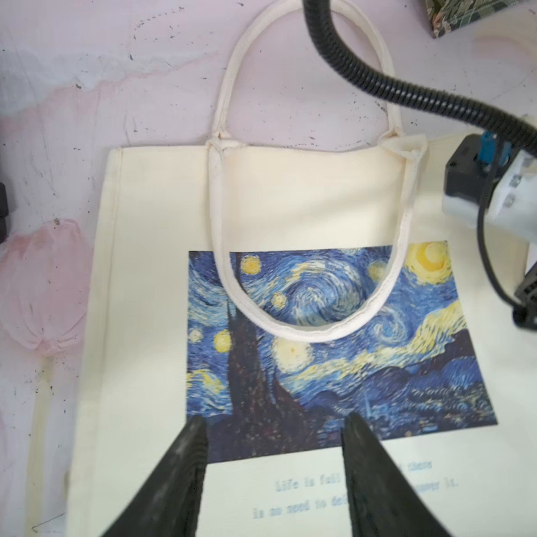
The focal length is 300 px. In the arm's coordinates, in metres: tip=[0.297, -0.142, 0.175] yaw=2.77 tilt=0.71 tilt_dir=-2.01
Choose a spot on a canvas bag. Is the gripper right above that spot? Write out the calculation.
Canvas bag: pixel (518, 474)
Where the gripper would land: (265, 376)
Error right in the picture ≈ 0.208 m
Error up in the picture ≈ -0.073 m
Picture right, in the arm's axes = (cos(yaw), sin(yaw)) = (cos(2.77), sin(2.77)) = (-0.932, 0.363)
Picture up, in the arm's axes = (-sin(yaw), cos(yaw)) = (-0.363, -0.932)
Move = error right × picture right + error up × picture up = 0.208 × (-0.932, 0.363) + (-0.073) × (-0.363, -0.932) = (-0.167, 0.144) m
New position = tip + move = (0.297, -0.142) + (-0.167, 0.144) = (0.130, 0.002) m
Length of the move = √((-0.167)² + 0.144²) = 0.221 m
Lined up (within 0.02 m)? 0.221 ≥ 0.02, so no
